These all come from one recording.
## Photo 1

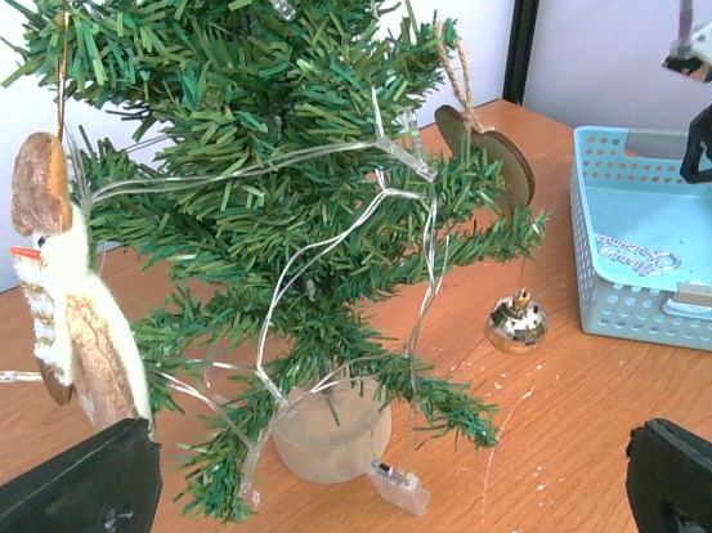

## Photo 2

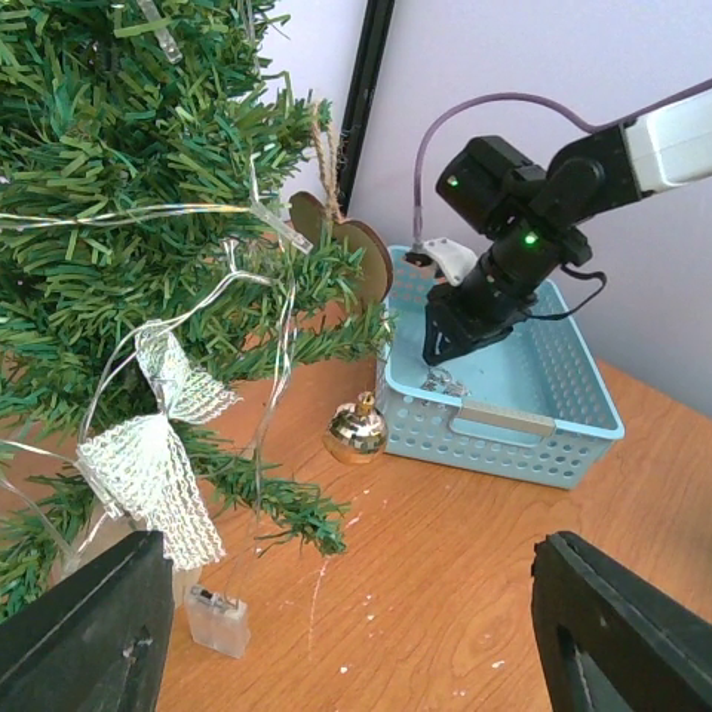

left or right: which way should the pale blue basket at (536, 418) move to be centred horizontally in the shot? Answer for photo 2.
left
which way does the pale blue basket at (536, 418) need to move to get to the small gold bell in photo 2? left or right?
left
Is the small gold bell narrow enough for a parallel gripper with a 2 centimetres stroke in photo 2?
no
